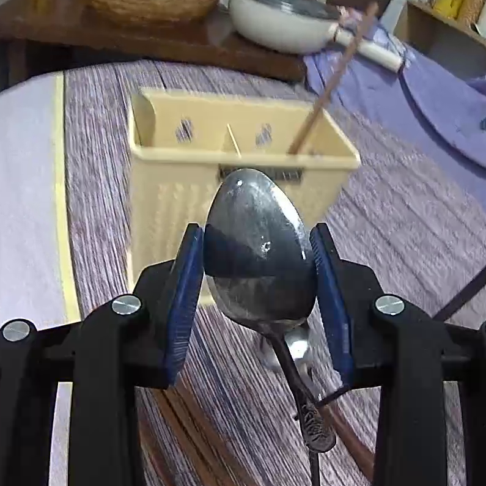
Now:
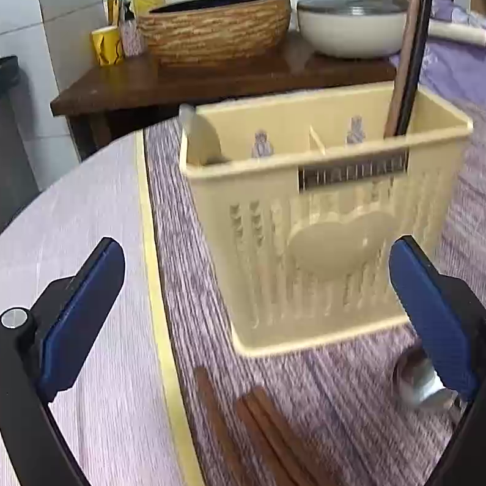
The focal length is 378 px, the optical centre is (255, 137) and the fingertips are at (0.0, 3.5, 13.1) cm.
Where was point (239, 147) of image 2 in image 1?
[168, 129]
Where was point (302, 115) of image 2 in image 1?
[223, 113]
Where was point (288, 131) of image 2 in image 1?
[208, 123]
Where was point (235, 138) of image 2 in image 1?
[167, 121]
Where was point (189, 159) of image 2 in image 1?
[135, 137]
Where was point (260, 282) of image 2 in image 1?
[167, 251]
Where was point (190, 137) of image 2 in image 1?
[135, 114]
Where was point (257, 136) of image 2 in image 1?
[182, 121]
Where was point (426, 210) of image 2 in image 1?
[307, 214]
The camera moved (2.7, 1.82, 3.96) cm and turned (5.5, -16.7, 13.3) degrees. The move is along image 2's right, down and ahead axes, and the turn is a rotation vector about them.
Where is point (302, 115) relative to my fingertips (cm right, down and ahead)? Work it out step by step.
Match in image 1: (223, 113)
Lens distortion: small
Corrected for the turn = (223, 113) rotated by (-5.5, 16.7, -13.3) degrees = (333, 144)
Parallax in x = 333 − 302 = 31 px
Pixels from centre = 333 − 255 = 78 px
Depth = (focal length × move right − pixels from centre × move ahead) ÷ parallax = (378 × 2.7 − 78 × 3.96) ÷ 31 = (1020.6 − 308.88) ÷ 31 = 711.72 ÷ 31 = 23.0 cm
Right of the camera = (x − centre x) × depth ÷ focal length = (302 − 255) × 23.0 ÷ 378 = 2.9 cm
Down from the camera = (y − centre y) × depth ÷ focal length = (115 − 137) × 23.0 ÷ 378 = -1.3 cm
From the fingertips = (right, down, depth) − fingertips = (2.9, -1.3, 23.0) − (0.0, 3.5, 13.1) = (2.9, -4.8, 9.9) cm
If I closed now, would that point be between the fingertips? no
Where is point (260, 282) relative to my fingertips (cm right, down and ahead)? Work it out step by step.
Match in image 1: (167, 251)
Lens distortion: too large to triangulate
Estimated depth ≈ 18.9 cm
Right of the camera ≈ 0.3 cm
Down from the camera ≈ 7.7 cm
From the fingertips = (right, down, depth) − fingertips = (0.3, 7.7, 18.9) − (0.0, 3.5, 13.1) = (0.3, 4.2, 5.8) cm
If I closed now, would that point be between the fingertips? no
